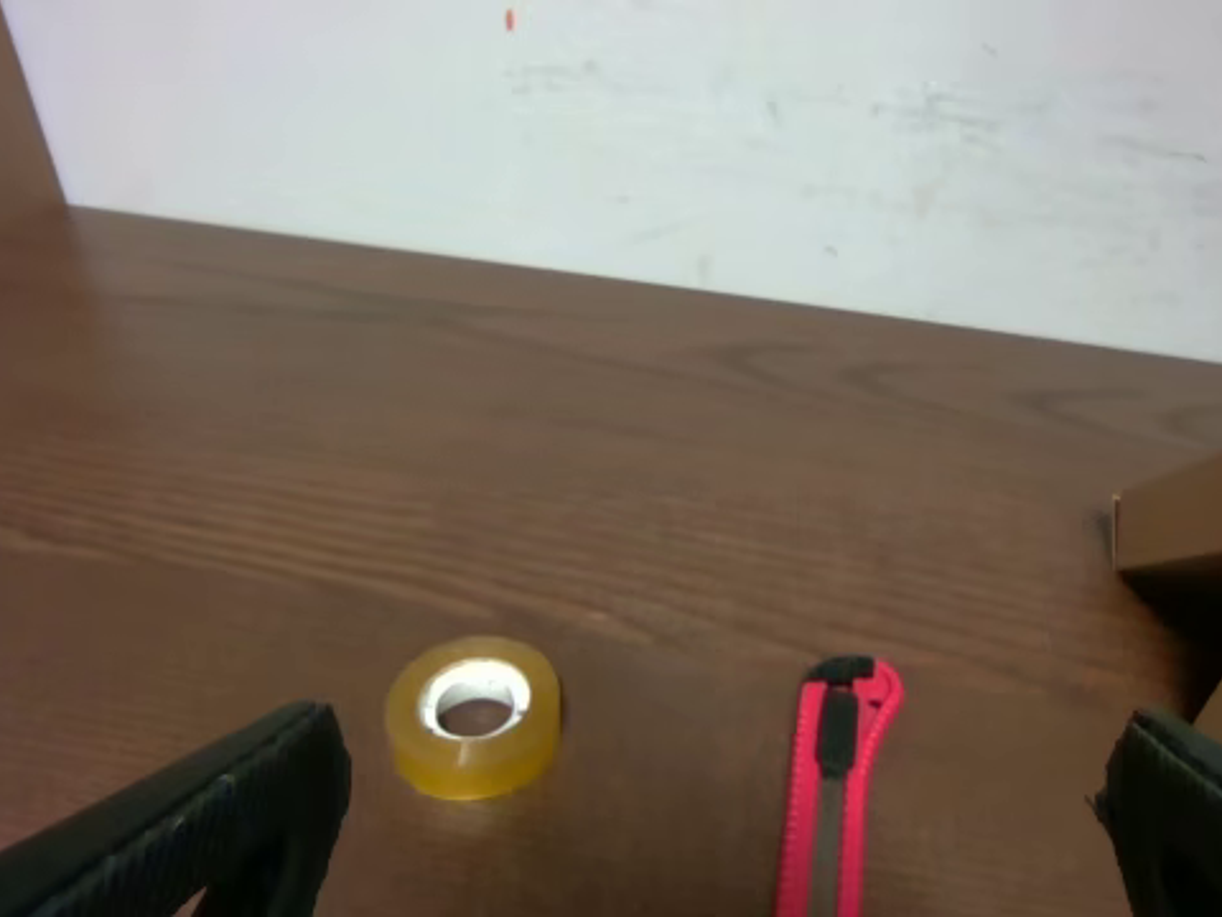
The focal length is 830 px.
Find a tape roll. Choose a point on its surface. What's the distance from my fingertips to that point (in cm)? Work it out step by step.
Where the fingertips would meet: at (713, 753), depth ≈ 9.5 cm
Tape roll: at (497, 671), depth ≈ 28.8 cm
Forward = object depth - fingertip depth = 28.8 - 9.5 = 19.3 cm
Right of the fingertips ≈ -7.7 cm
Down from the fingertips ≈ 4.0 cm
Straight-line distance = √(forward² + right² + down²) = √(19.3² + (-7.7)² + 4.0²) = 21.2 cm
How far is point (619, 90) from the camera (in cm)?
54.4
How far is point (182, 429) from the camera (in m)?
0.416
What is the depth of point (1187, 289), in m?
0.564
